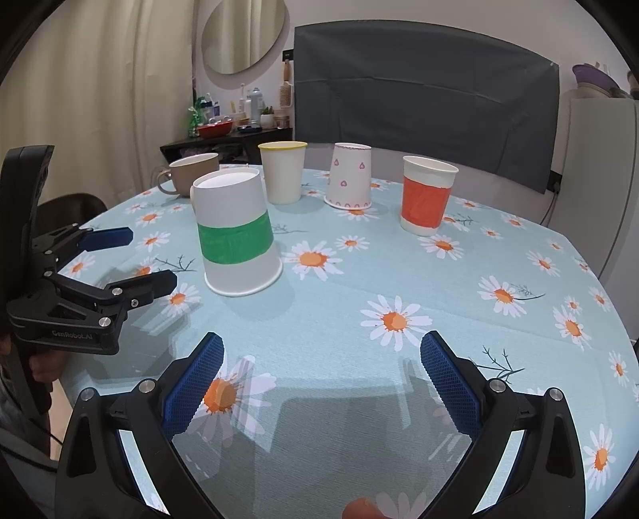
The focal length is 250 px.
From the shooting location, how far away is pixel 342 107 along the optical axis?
883 millimetres

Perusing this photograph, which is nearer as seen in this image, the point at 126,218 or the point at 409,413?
the point at 409,413

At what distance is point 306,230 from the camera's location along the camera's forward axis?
0.293 m

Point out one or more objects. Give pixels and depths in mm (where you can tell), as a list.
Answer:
- round table (542, 353)
- heart-print cup (349, 176): 325 mm
- yellow-rimmed white cup (283, 172): 330 mm
- beige mug (191, 174): 370 mm
- red-banded cup (427, 196): 257 mm

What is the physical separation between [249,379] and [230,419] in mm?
30

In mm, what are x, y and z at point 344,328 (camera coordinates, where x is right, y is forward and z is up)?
(19, 172, -45)

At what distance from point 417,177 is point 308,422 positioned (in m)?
0.258

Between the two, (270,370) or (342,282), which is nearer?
(270,370)

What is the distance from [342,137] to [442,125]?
42.9cm

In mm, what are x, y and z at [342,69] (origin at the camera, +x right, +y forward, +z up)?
(100, 780, 815)

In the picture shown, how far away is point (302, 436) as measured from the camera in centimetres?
10.7

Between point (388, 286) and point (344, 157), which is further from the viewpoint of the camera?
point (344, 157)

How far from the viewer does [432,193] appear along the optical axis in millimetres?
252

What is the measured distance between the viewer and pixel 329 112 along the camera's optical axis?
921mm

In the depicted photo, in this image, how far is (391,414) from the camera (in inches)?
4.61

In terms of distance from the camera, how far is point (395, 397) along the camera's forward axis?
0.413 feet

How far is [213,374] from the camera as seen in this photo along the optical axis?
0.313ft

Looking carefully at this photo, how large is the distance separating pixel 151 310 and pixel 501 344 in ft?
0.965
